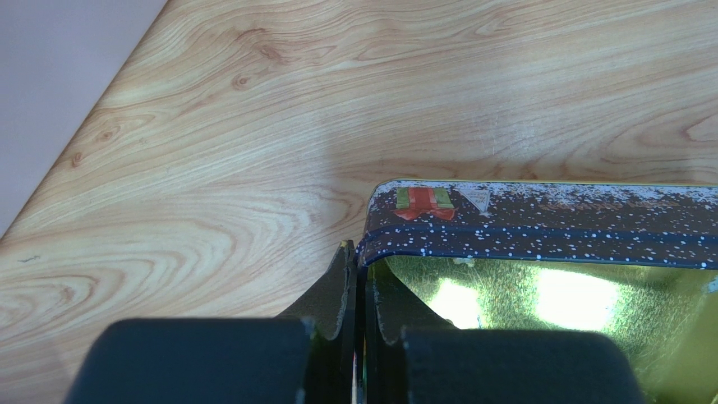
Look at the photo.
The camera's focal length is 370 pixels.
Relative to the camera, the spot at pixel (333, 88) sits at a depth of 17.0 centimeters.
From the viewpoint of this photo, the spot at pixel (652, 106) is 16.6 centimeters away.
The depth of the spot at pixel (261, 119) is 17.5 centimeters.
In camera coordinates, the spot at pixel (114, 281) has a depth of 20.0 centimeters.
Looking through the camera, the spot at pixel (38, 49) is about 16.6 centimeters away.
The distance separating the spot at pixel (38, 49) and the spot at pixel (114, 281) is roughly 11.9 centimeters.
